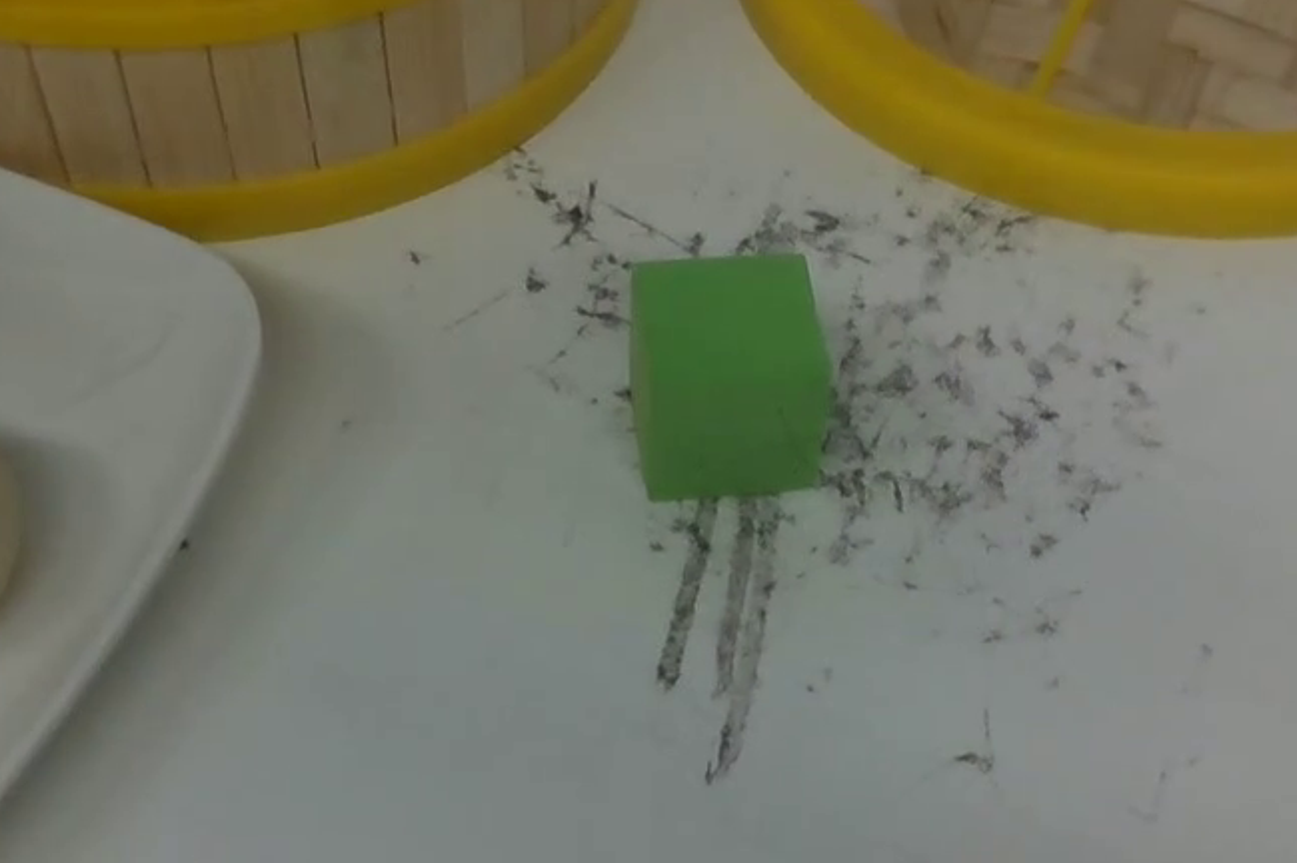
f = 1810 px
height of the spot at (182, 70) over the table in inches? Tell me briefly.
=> It's 2 in up.
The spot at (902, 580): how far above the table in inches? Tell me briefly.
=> Its height is 0 in.
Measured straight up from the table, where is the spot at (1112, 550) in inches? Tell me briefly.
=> It's 0 in up.
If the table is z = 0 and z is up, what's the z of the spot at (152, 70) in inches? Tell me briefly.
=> It's 2 in up.
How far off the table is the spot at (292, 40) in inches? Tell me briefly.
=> It's 2 in up.
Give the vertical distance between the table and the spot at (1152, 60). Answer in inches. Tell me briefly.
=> Its height is 1 in.
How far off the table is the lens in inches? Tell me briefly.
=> It's 11 in up.
